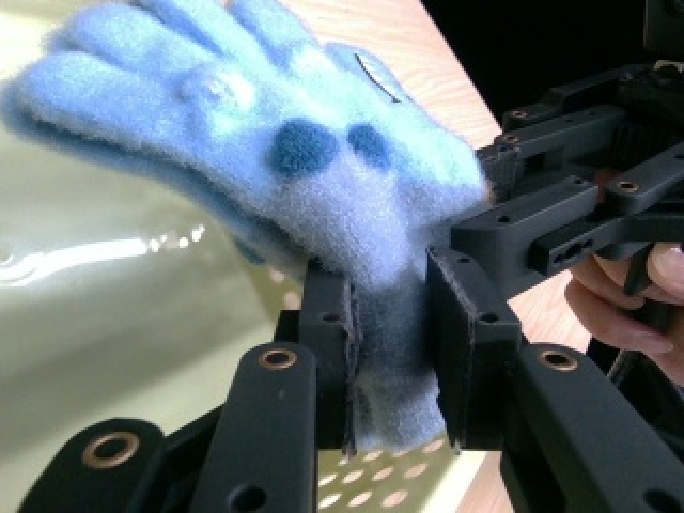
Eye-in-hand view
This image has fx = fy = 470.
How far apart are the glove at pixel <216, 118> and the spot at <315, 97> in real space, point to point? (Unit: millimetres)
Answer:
22 millimeters
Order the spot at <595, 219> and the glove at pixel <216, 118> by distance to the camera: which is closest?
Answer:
the glove at pixel <216, 118>
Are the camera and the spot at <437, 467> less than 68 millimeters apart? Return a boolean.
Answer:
false
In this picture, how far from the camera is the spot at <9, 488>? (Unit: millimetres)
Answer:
145 millimeters
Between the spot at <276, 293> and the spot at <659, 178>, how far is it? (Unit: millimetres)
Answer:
163 millimeters
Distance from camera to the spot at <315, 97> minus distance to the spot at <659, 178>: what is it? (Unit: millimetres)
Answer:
-28 millimeters
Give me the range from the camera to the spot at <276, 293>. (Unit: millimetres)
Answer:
228 millimeters
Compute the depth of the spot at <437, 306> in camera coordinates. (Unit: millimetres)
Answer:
87 millimeters
